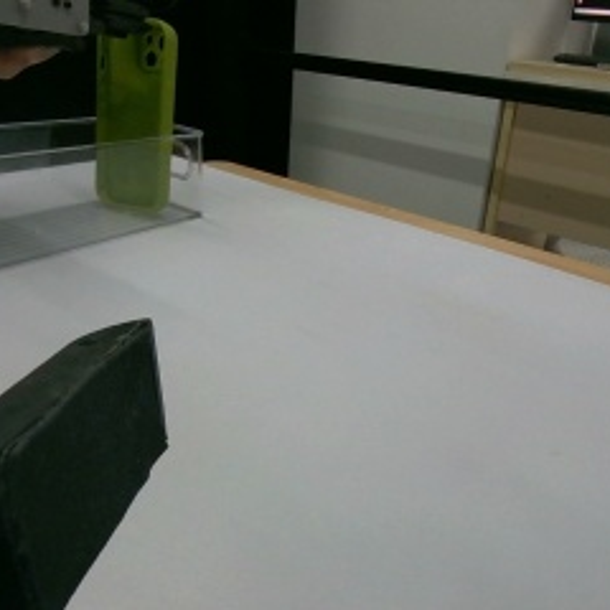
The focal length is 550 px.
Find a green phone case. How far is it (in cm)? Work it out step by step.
Location: (135, 57)
Opposite edges: (97, 114), (171, 114)
Size in the image = 171 - 97 = 74 px
Actual size ≈ 6.6 cm
Distance from the camera = focal length * actual size / size in the image = 550 * 6.6 / 74 = 49.1 cm
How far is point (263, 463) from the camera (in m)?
0.229
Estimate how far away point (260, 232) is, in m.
0.476
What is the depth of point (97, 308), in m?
0.334
